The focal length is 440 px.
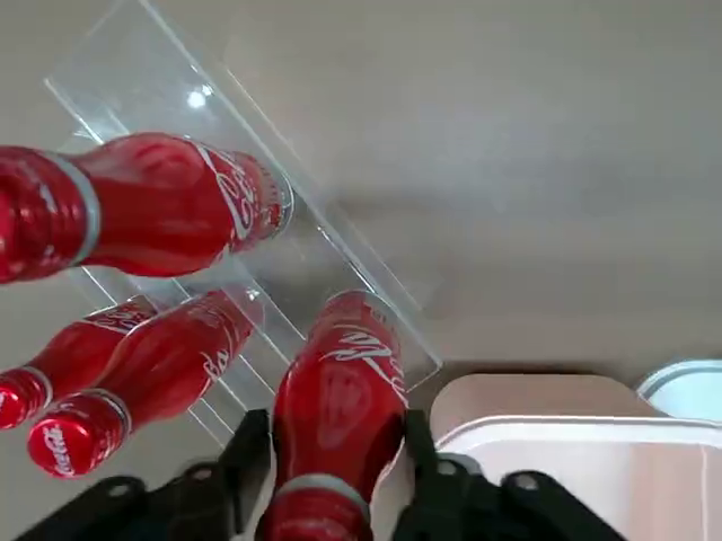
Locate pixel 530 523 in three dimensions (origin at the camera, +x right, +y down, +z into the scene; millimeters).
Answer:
(35, 52, 89)

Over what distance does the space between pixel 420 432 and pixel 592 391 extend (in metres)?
0.294

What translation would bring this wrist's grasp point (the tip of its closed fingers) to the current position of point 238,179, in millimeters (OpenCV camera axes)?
(-40, -91, 15)

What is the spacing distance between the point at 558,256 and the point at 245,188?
32.3cm

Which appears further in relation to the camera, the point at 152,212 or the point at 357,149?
the point at 357,149

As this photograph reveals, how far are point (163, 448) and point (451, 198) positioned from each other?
397mm

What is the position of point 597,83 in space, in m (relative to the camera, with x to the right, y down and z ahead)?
(0.203, -0.163, 0.374)

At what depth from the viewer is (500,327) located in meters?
0.419

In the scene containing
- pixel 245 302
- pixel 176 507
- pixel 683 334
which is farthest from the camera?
pixel 683 334

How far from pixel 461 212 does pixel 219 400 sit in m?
0.309

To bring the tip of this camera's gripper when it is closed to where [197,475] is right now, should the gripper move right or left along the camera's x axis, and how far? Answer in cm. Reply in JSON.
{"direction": "left", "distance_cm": 3.1}

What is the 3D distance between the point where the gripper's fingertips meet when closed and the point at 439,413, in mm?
239

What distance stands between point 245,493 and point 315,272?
30.9 centimetres

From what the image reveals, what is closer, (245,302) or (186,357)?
(186,357)

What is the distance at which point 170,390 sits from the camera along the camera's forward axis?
20.7 centimetres

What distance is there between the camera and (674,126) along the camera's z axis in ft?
1.235

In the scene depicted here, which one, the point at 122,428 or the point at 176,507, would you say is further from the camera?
the point at 122,428

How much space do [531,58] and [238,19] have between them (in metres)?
0.259

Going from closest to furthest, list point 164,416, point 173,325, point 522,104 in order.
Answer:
point 164,416 < point 173,325 < point 522,104

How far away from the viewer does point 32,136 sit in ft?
1.352

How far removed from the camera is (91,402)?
168 millimetres

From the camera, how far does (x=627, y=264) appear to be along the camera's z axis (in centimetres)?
40.0

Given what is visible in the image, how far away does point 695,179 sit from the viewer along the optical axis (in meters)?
0.383

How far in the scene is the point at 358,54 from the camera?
1.255 feet

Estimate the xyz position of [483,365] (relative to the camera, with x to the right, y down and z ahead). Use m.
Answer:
(0.118, 0.091, 0.427)

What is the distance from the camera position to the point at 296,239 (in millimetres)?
415

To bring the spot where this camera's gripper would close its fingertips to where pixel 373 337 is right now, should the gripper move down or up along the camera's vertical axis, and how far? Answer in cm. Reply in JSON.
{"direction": "up", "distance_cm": 2.7}
